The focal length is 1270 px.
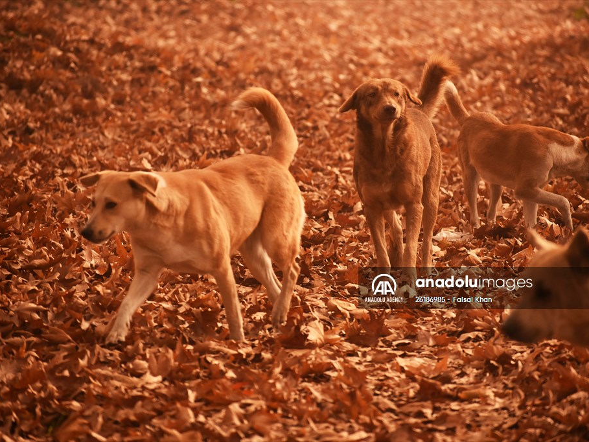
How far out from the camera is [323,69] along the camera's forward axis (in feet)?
104

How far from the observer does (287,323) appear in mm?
10978

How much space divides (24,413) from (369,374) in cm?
264

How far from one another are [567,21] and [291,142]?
2992 cm

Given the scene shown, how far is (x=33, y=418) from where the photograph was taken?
837cm

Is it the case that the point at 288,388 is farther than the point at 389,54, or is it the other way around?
the point at 389,54

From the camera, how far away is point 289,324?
10900 millimetres

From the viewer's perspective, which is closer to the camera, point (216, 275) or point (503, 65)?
point (216, 275)

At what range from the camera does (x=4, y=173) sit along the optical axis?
57.6 ft

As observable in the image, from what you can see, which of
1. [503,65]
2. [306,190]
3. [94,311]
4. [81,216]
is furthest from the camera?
[503,65]

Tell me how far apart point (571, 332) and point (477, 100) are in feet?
67.2

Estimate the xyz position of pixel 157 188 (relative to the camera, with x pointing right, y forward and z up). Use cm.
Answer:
(-99, 924, 23)

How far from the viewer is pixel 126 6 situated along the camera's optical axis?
35.3m

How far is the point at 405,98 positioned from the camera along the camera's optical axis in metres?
13.2

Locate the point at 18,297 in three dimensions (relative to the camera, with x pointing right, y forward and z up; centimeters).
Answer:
(-239, 1103, -66)

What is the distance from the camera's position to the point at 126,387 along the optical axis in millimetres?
8943

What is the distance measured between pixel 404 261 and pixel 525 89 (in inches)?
608

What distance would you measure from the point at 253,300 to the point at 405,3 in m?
38.5

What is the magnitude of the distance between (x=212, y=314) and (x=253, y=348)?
3.59 feet

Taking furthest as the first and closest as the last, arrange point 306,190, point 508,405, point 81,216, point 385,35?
point 385,35
point 306,190
point 81,216
point 508,405

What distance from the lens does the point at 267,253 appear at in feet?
36.8

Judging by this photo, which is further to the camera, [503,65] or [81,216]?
[503,65]

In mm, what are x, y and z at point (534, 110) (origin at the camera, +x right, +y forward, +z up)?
(4751, 25153, 2189)
